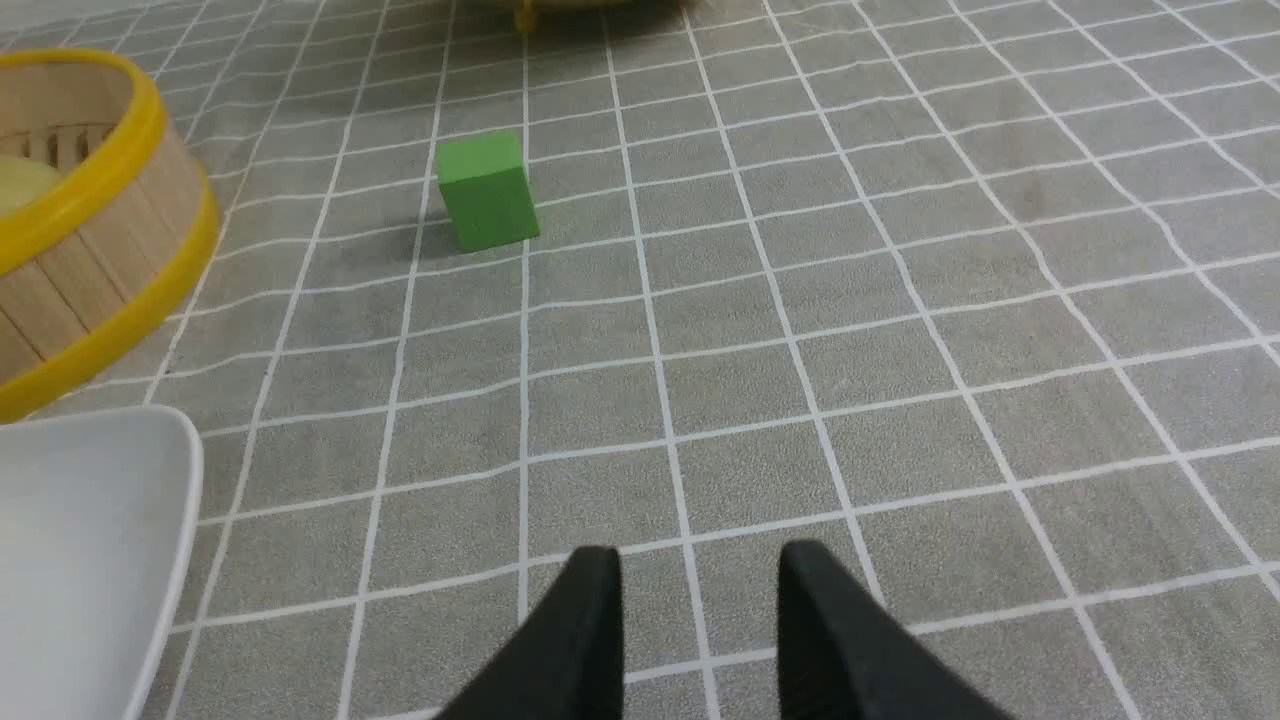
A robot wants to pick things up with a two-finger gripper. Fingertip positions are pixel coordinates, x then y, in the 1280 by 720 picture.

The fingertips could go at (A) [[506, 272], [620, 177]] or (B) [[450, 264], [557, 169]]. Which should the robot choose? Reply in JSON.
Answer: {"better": "B", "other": "slips"}

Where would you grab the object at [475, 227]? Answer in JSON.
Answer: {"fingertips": [[430, 224], [557, 194]]}

